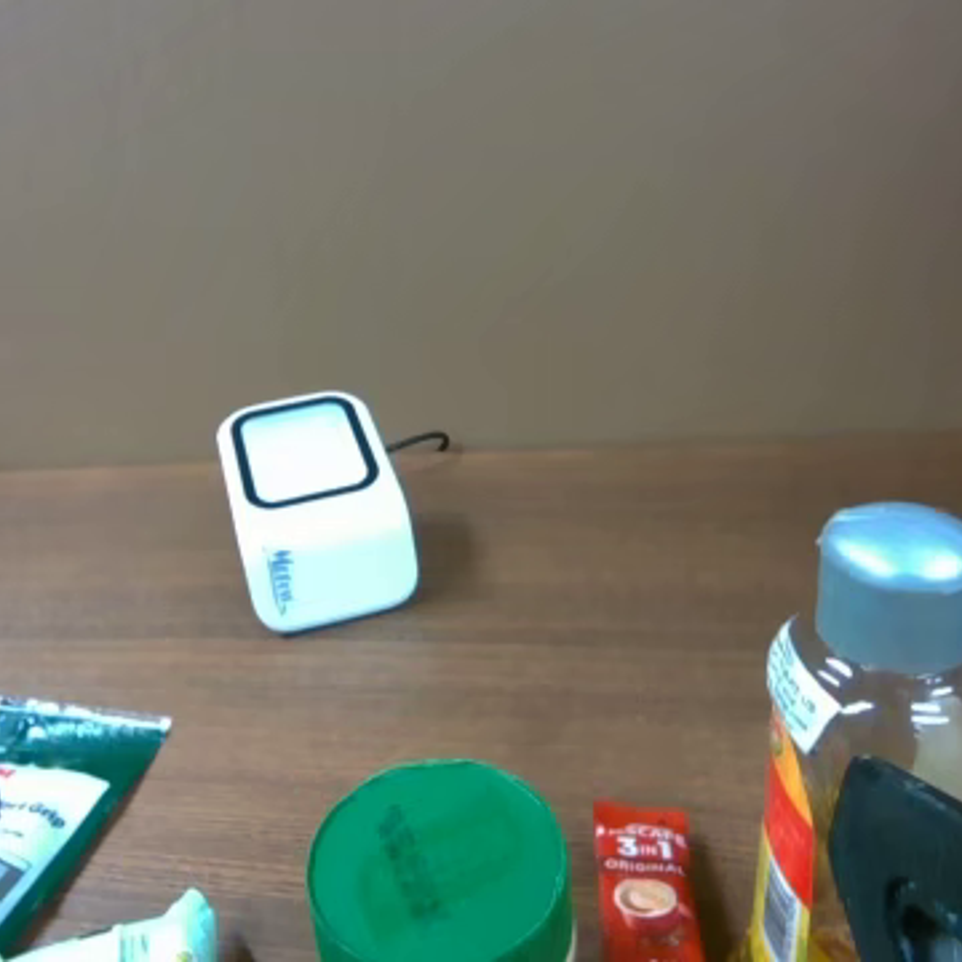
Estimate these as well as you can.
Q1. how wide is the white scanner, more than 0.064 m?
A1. Yes.

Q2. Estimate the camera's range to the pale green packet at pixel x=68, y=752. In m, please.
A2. It's 0.383 m away.

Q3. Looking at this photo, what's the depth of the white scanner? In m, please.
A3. 0.467 m from the camera.

